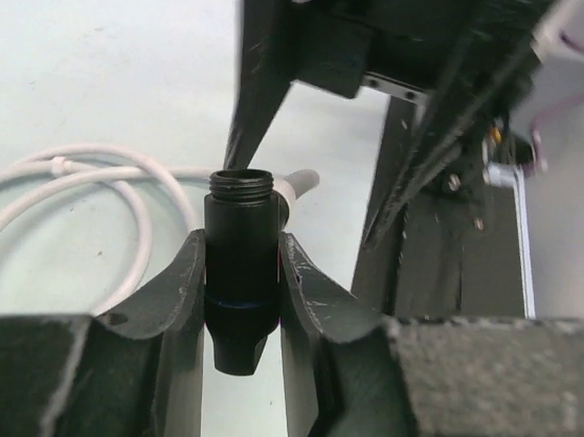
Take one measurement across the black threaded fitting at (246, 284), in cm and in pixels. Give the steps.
Actual span ~ 6.7 cm
Opposite edges: (246, 169), (246, 374)
Span in pixels = 374 - 169 = 205 px
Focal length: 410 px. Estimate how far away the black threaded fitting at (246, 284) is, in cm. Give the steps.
Distance from the camera = focal length * actual span / span in pixels = 410 * 6.7 / 205 = 13.4 cm
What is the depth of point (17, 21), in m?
0.674
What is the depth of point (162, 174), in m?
0.438
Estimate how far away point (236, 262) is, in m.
0.129
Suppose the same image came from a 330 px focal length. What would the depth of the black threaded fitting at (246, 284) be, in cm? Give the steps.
Distance from the camera = focal length * actual span / span in pixels = 330 * 6.7 / 205 = 10.8 cm
